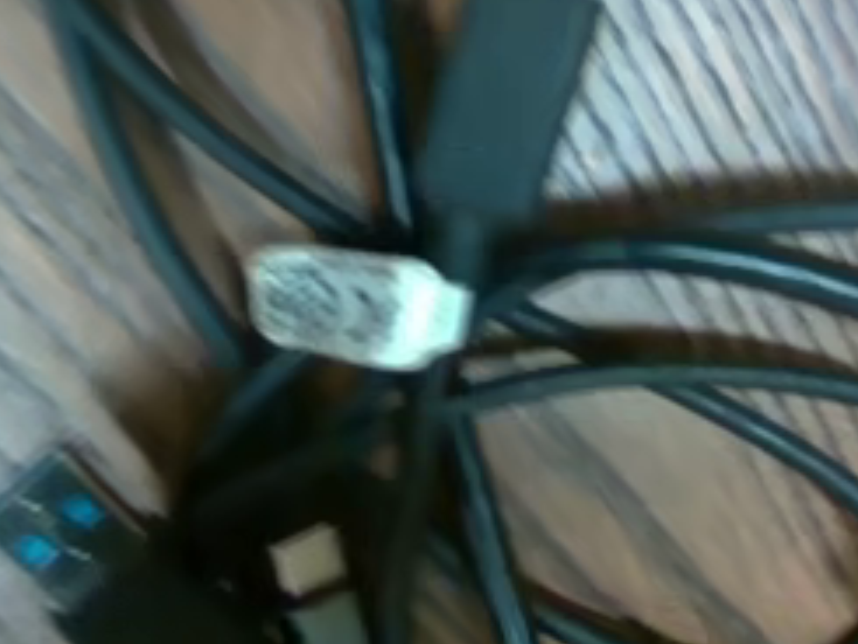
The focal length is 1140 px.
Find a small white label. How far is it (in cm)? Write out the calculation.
Pixel: (365, 309)
Opposite edges: (249, 295), (468, 321)
Size in pixels = √((468 − 249)² + (321 − 295)²) = 221 px
Actual size ≈ 2.3 cm
Depth = focal length × actual size / size in pixels = 1140 × 2.3 / 221 = 11.9 cm
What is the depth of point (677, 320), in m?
0.130
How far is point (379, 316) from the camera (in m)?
0.112
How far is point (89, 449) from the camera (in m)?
0.132
